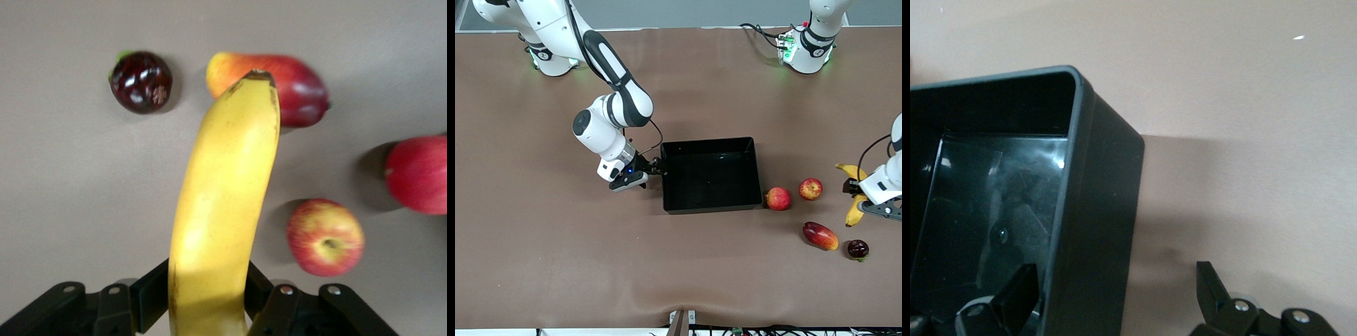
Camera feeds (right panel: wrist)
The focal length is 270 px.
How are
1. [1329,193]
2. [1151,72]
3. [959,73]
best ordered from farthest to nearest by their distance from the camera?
[959,73] → [1151,72] → [1329,193]

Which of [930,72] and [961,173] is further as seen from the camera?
[930,72]

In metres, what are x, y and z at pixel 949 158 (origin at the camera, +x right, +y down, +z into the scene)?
(-0.218, -0.012, 0.314)

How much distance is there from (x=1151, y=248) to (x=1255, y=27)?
7.19 inches

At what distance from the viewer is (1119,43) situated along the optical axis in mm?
250

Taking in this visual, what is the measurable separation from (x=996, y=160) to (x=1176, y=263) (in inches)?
8.18

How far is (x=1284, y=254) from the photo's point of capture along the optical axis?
0.169 metres

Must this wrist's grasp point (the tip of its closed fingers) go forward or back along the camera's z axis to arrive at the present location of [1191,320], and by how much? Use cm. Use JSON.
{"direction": "forward", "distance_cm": 2.3}

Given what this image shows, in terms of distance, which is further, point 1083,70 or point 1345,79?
point 1083,70

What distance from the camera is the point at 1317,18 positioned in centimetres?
18.1

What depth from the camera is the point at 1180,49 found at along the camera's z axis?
0.729 feet

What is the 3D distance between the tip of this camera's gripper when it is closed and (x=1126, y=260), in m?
0.043

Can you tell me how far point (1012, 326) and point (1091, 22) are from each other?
0.263 meters

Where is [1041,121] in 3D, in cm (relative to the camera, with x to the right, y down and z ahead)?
(-7.5, -3.8, 21.7)

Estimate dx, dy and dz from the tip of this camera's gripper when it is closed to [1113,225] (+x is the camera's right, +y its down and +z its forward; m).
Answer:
(-0.003, -0.023, 0.014)

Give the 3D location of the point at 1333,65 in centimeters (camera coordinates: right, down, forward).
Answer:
(12.8, -6.7, 17.3)

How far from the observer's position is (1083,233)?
143mm

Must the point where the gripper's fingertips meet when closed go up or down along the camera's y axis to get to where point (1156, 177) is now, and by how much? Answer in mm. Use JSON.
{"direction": "up", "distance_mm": 53}

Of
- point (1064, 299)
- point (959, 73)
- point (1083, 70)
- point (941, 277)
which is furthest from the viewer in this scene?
point (959, 73)

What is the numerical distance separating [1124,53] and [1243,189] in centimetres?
15.8

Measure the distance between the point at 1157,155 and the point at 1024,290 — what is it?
0.132 metres

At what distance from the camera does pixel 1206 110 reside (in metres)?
0.205

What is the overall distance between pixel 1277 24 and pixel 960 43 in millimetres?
387

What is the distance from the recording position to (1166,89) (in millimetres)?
222

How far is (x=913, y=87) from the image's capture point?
0.202 meters

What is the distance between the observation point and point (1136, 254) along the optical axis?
0.696ft

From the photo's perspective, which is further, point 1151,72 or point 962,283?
point 962,283
